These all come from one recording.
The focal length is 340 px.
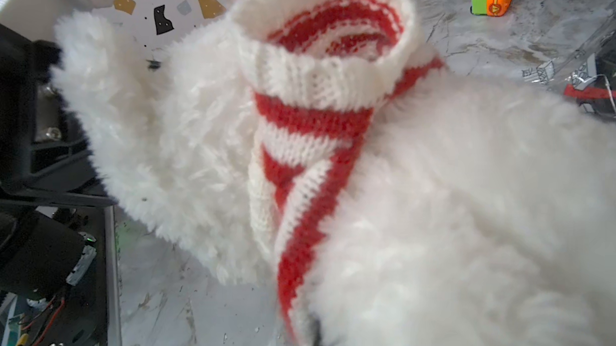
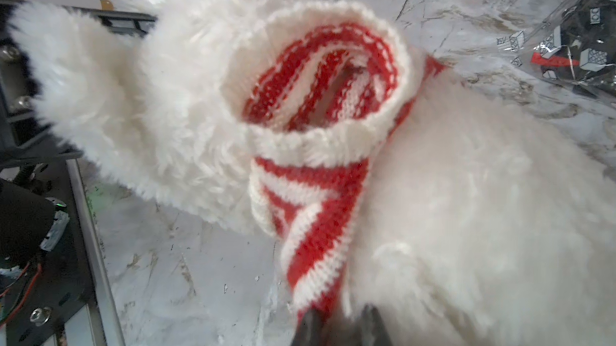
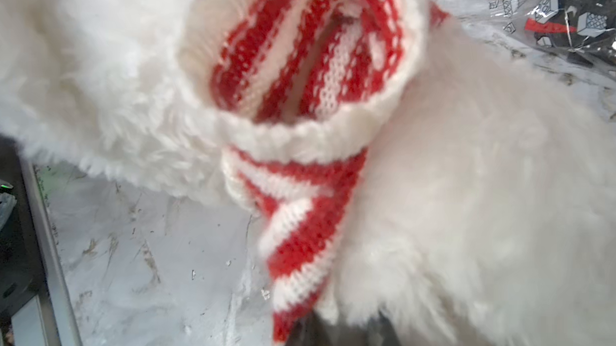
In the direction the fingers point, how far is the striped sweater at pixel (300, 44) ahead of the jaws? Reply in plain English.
19 millimetres along the approach axis.
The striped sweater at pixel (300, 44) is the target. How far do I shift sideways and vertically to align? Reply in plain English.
Move 8 millimetres to the left and 69 millimetres up.
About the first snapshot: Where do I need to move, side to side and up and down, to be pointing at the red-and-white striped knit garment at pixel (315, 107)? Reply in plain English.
Needs 4 millimetres to the left and 62 millimetres up to point at the red-and-white striped knit garment at pixel (315, 107).
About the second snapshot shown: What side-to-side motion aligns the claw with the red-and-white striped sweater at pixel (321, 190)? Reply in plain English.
My estimate is 4 millimetres to the left.
